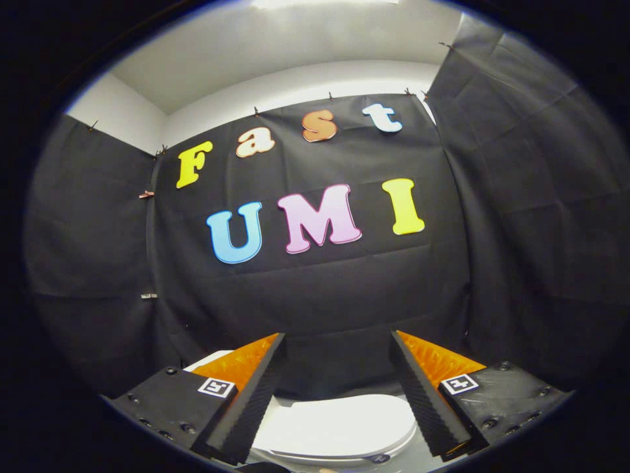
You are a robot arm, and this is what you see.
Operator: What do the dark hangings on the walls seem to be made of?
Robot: Fabric
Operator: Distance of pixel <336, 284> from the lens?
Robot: 87.6 centimetres.
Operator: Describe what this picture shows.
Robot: A fisheye view past two gripper fingers shows a white toilet in front of black cloth hung with colourful letters.
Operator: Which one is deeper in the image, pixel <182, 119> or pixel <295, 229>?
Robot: Pixel <182, 119>.
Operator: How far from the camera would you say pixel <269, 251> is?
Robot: 96.0 centimetres.
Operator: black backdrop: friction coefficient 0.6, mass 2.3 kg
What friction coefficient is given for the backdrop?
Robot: The backdrop's friction coefficient is given as 0.6.
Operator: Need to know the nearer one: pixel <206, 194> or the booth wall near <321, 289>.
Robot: The booth wall near <321, 289>.
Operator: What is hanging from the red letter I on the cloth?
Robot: The I is yellow, and nothing hangs from it.
